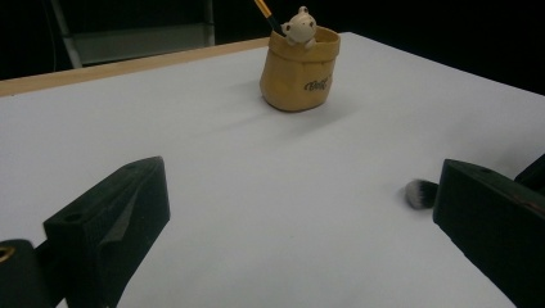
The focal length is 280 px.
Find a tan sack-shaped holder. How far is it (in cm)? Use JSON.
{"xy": [300, 68], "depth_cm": 28.5}
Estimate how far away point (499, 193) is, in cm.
6.9
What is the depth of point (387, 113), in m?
0.339
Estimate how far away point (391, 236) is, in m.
0.197
